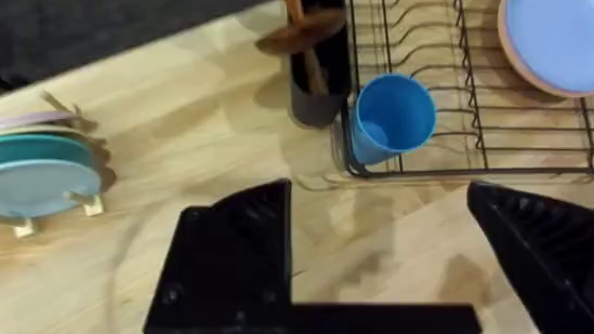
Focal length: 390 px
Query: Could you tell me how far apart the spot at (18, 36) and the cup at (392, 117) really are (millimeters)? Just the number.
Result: 1391
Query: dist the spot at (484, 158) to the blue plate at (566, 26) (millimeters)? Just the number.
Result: 220
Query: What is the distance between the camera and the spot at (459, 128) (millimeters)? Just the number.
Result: 510
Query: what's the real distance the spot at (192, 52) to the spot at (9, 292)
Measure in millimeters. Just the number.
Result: 324
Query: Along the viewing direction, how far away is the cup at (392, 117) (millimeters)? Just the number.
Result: 441
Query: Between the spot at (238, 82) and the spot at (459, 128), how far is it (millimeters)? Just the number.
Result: 287
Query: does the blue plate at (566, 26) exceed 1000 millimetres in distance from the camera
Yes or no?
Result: No.
